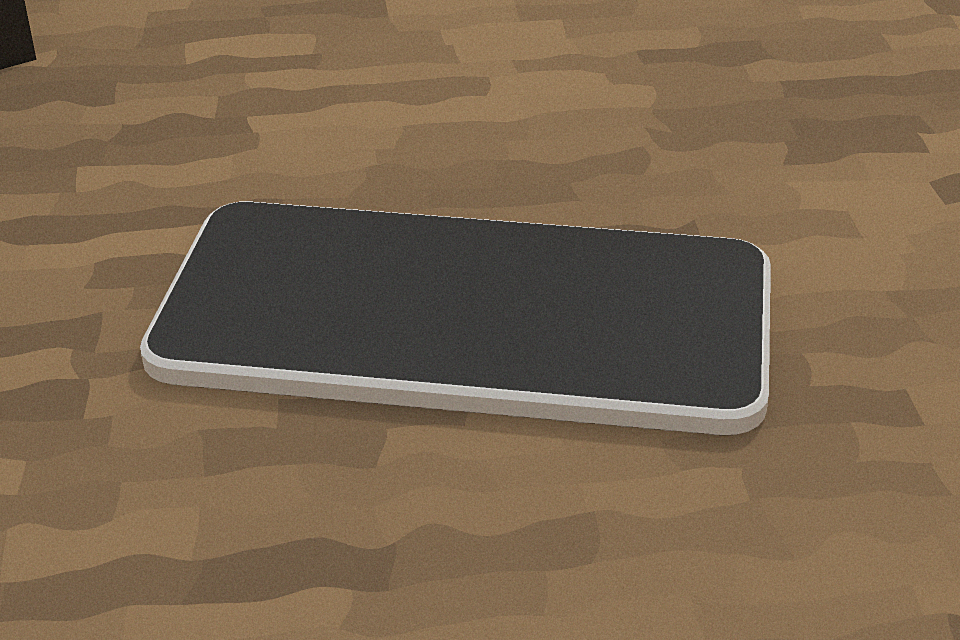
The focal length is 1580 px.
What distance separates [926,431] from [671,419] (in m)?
0.063

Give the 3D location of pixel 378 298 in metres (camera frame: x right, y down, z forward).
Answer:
(-0.027, -0.006, 0.419)

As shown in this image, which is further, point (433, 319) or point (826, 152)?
point (826, 152)

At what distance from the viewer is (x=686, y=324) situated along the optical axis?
1.339ft

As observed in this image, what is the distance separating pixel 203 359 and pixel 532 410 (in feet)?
0.276

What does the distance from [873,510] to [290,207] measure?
0.613 feet

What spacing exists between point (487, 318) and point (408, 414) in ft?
0.117

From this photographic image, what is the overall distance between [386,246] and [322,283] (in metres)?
0.024

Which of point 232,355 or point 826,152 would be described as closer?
point 232,355

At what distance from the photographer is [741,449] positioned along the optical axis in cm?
38.2

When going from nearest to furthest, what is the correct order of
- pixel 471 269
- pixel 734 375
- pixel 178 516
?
pixel 178 516, pixel 734 375, pixel 471 269

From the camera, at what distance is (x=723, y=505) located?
36.7 cm

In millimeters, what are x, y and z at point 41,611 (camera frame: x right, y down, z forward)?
(-95, 63, 343)

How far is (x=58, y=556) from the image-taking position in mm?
356

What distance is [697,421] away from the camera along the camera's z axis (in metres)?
0.383

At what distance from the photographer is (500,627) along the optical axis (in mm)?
338

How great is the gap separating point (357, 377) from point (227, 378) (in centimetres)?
3.3

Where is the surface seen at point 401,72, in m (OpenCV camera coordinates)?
(-0.027, -0.084, 0.535)

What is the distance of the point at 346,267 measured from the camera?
0.430 metres

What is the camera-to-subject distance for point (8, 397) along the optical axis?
0.401 metres

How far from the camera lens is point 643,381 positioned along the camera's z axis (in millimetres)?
390

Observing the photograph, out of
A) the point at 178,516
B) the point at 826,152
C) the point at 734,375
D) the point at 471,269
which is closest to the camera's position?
the point at 178,516

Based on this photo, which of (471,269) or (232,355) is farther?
(471,269)
